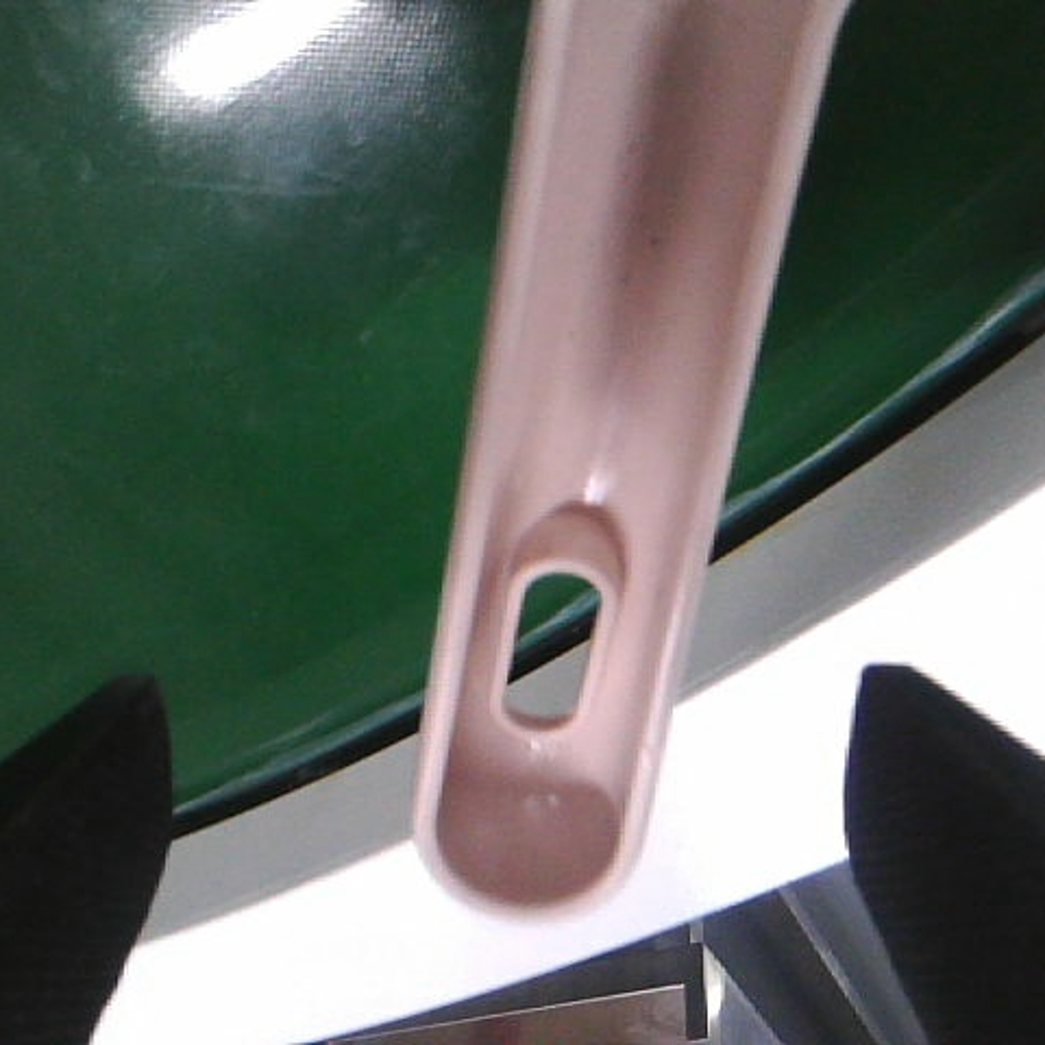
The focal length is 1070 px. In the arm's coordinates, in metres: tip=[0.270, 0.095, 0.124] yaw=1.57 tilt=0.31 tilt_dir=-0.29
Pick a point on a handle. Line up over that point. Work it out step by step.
Handle: at (665, 109)
Spot straight below the gripper: (523, 613)
Offset right in the picture ≈ 0.012 m
Offset up in the picture ≈ 0.058 m
Picture right, in the arm's axes = (cos(yaw), sin(yaw)) = (cos(1.57), sin(1.57)) = (0.001, 1.000)
Picture up, in the arm's axes = (-sin(yaw), cos(yaw)) = (-1.000, 0.001)
Move = offset right * picture right + offset up * picture up = 0.012 * (0.001, 1.000) + 0.058 * (-1.000, 0.001) = (-0.058, 0.012) m
Target = tip + move = (0.270, 0.095) + (-0.058, 0.012) = (0.212, 0.107) m
Distance to move = sqrt((-0.058)^2 + 0.012^2) = 0.059 m
Already lined up (within 0.02 m)? 0.059 >= 0.02, so no
